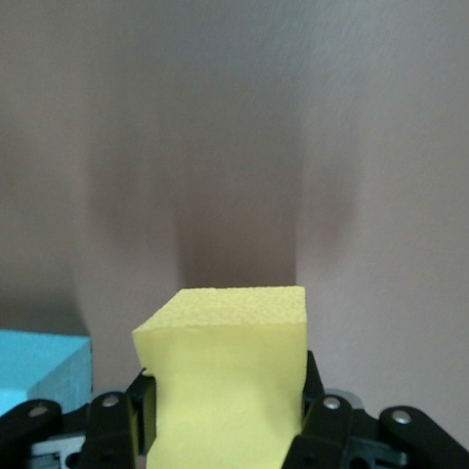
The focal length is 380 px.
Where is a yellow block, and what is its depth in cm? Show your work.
Pixel: (223, 351)
Edge pixels: (155, 377), (304, 377)
Apparent size = 304 - 155 = 149 px
Real size ≈ 4.9 cm
Distance = focal length * real size / apparent size = 380 * 4.9 / 149 = 12.5 cm
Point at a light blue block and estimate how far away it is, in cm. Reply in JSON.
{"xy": [13, 366], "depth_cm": 18.7}
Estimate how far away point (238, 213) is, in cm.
21.0
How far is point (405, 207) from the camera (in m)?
0.204
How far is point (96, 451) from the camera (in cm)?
8.6
